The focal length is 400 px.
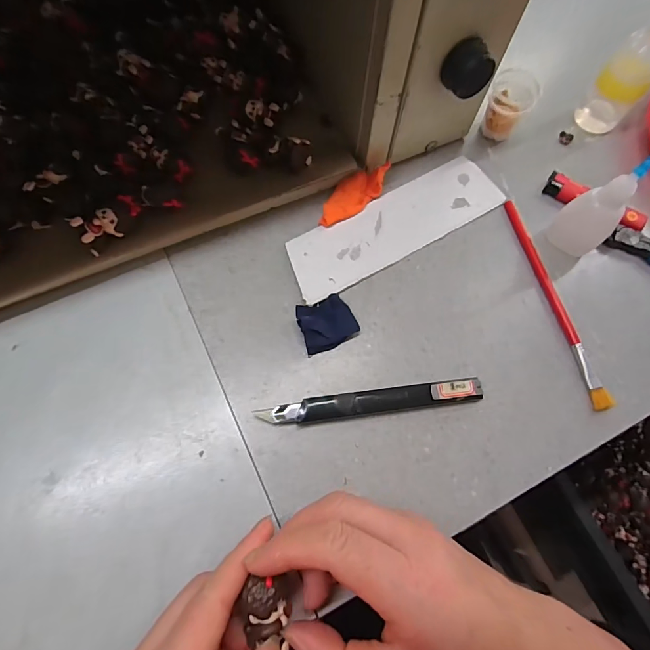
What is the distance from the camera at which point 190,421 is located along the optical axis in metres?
0.255

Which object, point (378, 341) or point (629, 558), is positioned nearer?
point (378, 341)

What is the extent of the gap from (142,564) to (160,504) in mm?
32

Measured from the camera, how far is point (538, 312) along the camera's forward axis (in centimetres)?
29.7

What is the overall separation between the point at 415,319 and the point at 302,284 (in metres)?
0.085

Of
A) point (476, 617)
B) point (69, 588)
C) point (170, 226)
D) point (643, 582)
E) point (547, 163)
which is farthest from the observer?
point (643, 582)

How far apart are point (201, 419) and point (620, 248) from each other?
339 mm

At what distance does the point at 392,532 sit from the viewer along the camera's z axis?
0.614 feet

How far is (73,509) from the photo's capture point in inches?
9.32

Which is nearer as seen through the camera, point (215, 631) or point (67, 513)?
point (215, 631)

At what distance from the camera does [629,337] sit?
0.290 meters

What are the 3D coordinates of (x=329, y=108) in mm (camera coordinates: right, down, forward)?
(4, -183, 338)

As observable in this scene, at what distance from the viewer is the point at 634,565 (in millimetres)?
644

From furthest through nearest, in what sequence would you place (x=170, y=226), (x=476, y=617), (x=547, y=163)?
(x=547, y=163), (x=170, y=226), (x=476, y=617)

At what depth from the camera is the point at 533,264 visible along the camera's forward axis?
1.008 feet

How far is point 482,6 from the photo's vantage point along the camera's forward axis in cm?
23.9

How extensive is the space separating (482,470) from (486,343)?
8.6 centimetres

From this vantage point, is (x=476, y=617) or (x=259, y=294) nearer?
(x=476, y=617)

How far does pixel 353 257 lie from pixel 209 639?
0.779ft

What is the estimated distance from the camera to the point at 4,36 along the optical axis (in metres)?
0.321

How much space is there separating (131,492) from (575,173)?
1.343 feet

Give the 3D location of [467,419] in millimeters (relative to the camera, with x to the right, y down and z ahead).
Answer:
(93, 62, 263)

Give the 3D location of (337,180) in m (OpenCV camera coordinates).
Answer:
(0.010, -0.115, 0.319)
